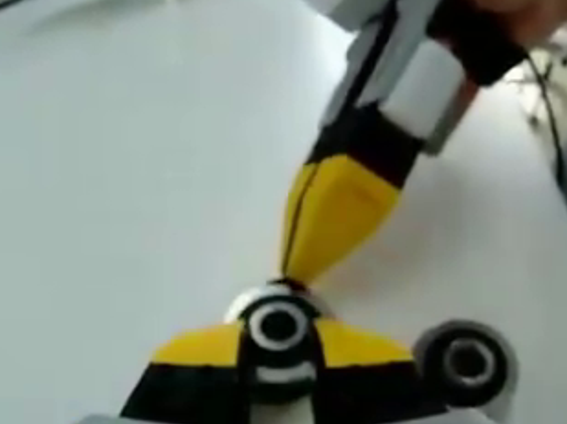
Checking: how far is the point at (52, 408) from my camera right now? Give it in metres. I'd say 0.117 metres.
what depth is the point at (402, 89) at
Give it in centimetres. Estimated at 12.0 centimetres.
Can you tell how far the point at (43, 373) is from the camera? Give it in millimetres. Maybe 127 millimetres.
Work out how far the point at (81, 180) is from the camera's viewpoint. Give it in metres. I'd estimate 0.221 metres.
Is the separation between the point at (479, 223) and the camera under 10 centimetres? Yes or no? no
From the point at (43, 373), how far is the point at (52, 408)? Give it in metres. Close to 0.017 metres.
